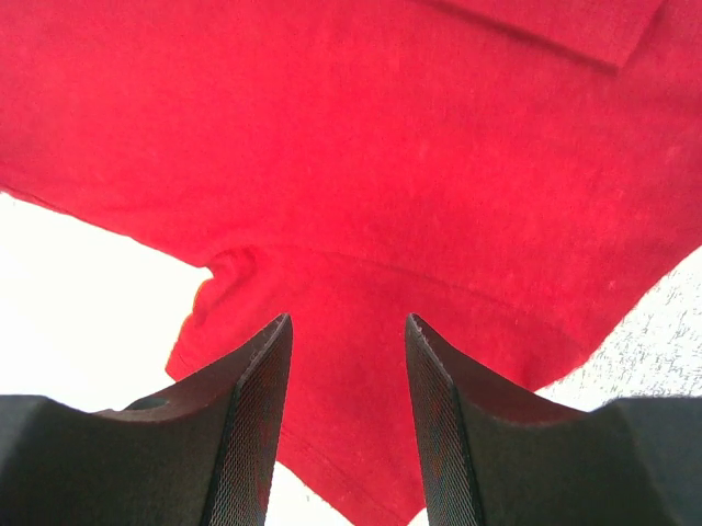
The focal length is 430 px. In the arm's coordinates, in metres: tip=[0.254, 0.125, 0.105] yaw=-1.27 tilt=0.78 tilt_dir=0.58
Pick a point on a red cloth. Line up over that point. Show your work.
Red cloth: at (476, 164)
Going straight down, the gripper lands at: (392, 281)
Offset right in the image ~ 0.042 m
Offset up in the image ~ 0.062 m
Image right, in the arm's axes = (cos(yaw), sin(yaw)) = (cos(-1.27), sin(-1.27)) = (0.296, -0.955)
Image up, in the arm's axes = (-sin(yaw), cos(yaw)) = (0.955, 0.296)
Move = offset right * image right + offset up * image up = 0.042 * (0.296, -0.955) + 0.062 * (0.955, 0.296) = (0.072, -0.022) m
New position = tip + move = (0.254, 0.125) + (0.072, -0.022) = (0.326, 0.103) m
Length of the move = sqrt(0.072**2 + (-0.022)**2) = 0.075 m
Lined up already (within 0.02 m)? 0.075 >= 0.02, so no
